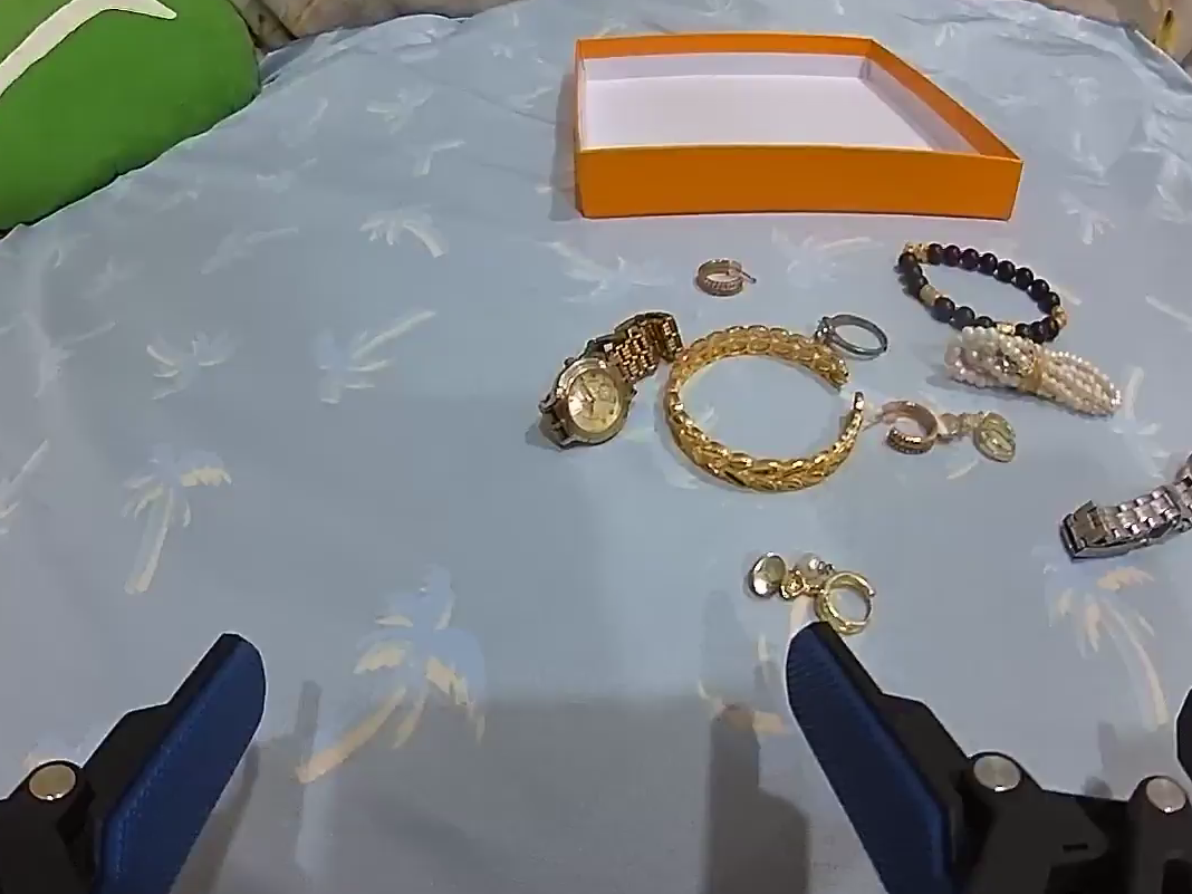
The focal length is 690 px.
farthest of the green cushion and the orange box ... green cushion
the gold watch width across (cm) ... 1.9
